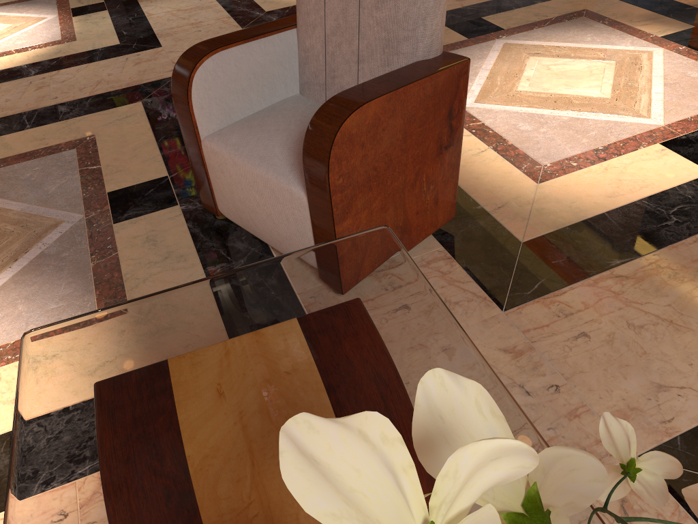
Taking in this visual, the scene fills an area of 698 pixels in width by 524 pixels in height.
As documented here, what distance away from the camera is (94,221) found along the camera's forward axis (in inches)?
88.0

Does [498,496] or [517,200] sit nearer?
[498,496]

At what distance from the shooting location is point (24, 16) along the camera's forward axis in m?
4.42

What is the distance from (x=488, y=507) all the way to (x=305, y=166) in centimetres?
128

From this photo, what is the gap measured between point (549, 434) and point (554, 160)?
121cm

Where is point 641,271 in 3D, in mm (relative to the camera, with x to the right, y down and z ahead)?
(863, 98, 1780)

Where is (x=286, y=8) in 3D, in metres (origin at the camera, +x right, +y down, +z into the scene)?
(-0.42, -1.52, 4.02)

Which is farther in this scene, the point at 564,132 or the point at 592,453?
the point at 564,132

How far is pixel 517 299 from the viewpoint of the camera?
1.73 meters

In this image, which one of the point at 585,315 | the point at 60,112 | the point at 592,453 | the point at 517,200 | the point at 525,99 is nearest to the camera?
the point at 592,453

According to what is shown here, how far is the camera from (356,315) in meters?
1.06

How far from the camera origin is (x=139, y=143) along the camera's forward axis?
8.82 ft

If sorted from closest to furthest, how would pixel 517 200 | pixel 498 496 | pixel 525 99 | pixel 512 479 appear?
1. pixel 512 479
2. pixel 498 496
3. pixel 517 200
4. pixel 525 99

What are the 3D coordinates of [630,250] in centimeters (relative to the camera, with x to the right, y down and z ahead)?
(87, 4, 185)

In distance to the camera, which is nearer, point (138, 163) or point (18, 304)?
point (18, 304)

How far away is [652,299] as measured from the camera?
169 centimetres

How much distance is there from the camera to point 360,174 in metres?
1.56

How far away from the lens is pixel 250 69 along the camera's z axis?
75.9 inches

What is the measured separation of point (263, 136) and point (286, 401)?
42.6 inches

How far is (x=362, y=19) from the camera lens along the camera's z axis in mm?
1728

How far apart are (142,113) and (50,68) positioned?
3.35ft

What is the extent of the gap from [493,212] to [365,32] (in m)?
0.75

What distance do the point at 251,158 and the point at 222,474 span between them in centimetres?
110
